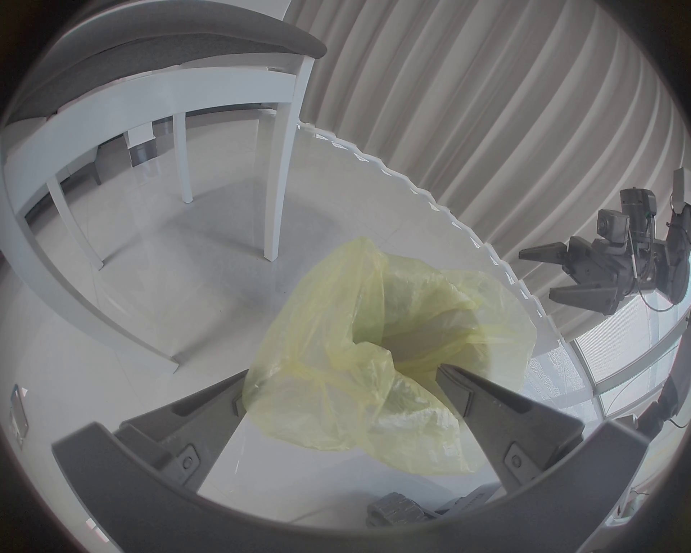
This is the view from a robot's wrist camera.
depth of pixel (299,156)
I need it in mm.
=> 901
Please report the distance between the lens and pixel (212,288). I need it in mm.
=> 380
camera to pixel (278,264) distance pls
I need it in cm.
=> 47.9
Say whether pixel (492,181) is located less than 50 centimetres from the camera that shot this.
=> no
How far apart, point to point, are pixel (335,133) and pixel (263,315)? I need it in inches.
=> 57.3
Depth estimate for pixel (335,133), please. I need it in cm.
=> 122.1
